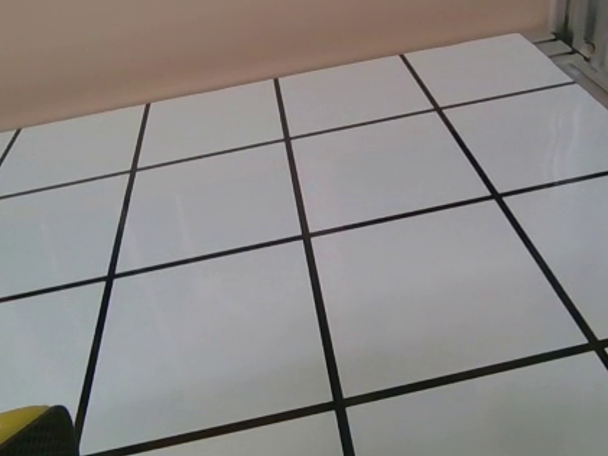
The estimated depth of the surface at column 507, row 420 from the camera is 19.6 cm.
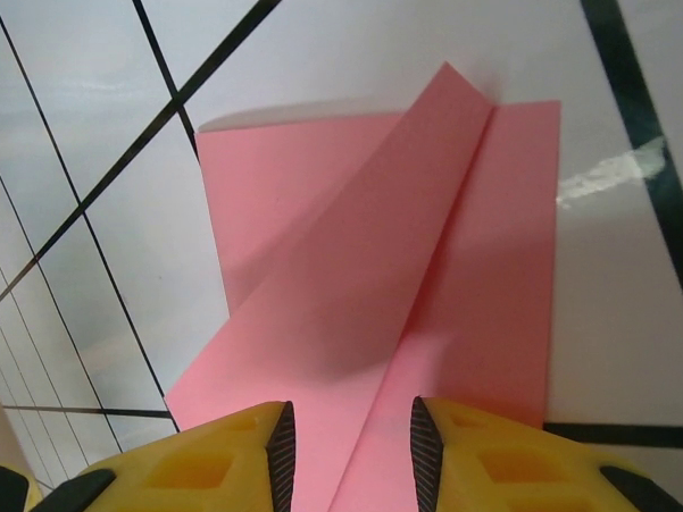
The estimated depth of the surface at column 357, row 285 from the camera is 10.3 cm.
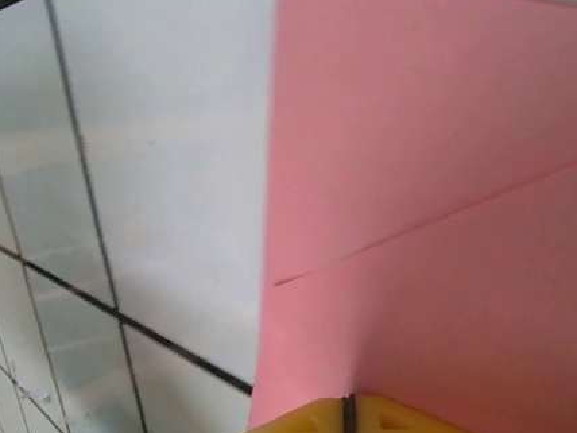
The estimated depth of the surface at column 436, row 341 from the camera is 7.9 cm.
